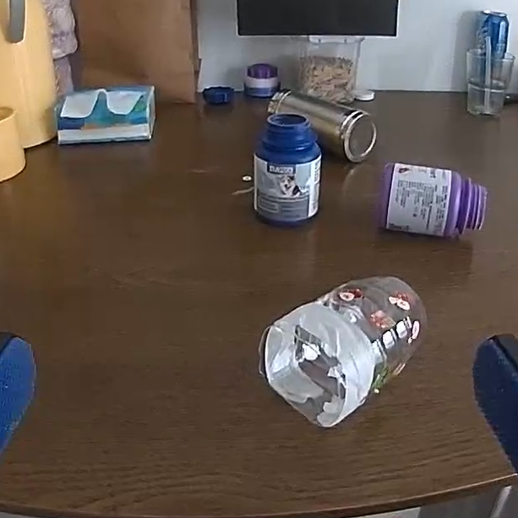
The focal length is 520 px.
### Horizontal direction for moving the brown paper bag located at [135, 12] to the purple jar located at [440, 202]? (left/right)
right

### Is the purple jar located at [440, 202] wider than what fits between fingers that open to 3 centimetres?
yes

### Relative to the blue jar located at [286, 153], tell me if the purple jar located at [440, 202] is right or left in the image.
right

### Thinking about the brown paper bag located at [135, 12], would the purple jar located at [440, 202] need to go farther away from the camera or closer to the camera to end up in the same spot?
farther

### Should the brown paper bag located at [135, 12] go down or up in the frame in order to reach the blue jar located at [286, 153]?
down

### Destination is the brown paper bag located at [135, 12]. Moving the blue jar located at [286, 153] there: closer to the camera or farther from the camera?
farther

